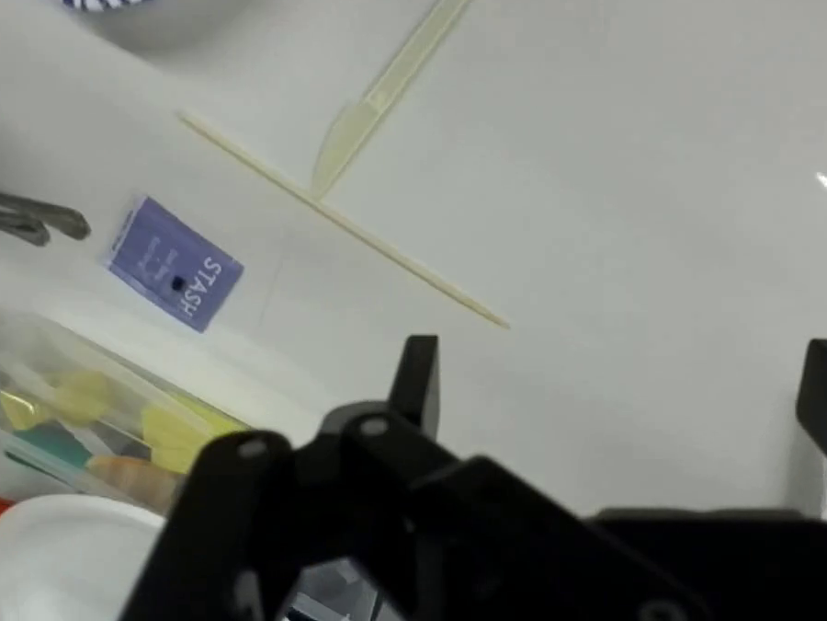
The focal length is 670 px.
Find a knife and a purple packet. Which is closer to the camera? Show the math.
Knife: pixel (384, 95), depth ≈ 35.2 cm
Purple packet: pixel (175, 264), depth ≈ 42.7 cm
Comparison: 35.2 < 42.7
Closer to the camera: knife
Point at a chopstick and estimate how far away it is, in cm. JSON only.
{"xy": [357, 230], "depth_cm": 39.1}
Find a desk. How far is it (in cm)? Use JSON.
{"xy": [632, 188], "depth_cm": 34.5}
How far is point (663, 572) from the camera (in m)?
0.077
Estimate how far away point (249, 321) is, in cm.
43.6
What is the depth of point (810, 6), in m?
0.292
